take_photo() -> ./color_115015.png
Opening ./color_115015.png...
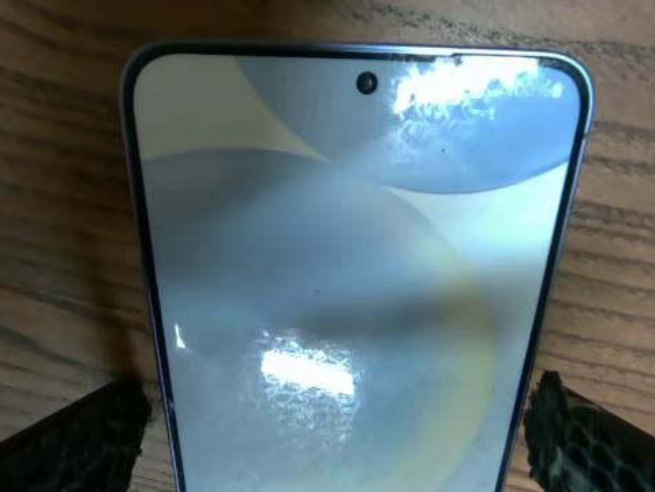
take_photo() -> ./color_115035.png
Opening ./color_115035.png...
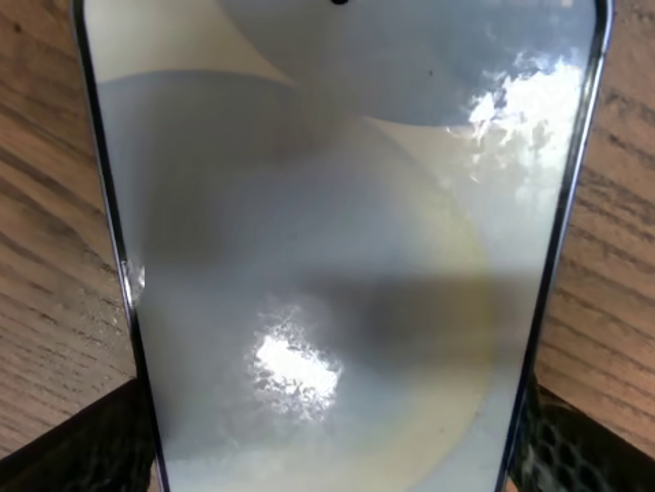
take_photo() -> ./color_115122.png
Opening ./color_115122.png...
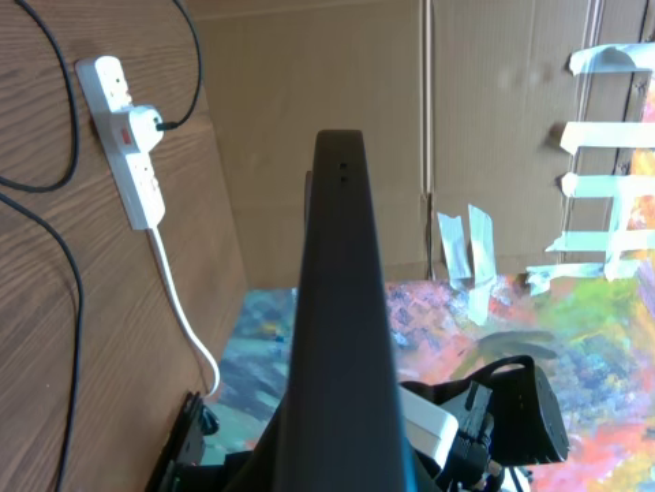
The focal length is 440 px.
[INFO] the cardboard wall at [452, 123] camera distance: 90.6 cm
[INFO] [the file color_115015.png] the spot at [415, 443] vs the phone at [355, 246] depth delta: 2.1 cm
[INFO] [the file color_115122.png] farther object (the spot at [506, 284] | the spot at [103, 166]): the spot at [506, 284]
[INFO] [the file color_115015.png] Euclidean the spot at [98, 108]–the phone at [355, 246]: 5.0 cm
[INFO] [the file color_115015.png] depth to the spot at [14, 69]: 7.3 cm
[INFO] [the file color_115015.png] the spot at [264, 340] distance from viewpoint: 8.8 cm
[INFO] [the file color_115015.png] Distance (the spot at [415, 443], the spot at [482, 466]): 2.1 cm
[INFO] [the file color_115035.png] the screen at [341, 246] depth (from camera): 7.3 cm
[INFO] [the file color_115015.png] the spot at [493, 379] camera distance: 9.8 cm
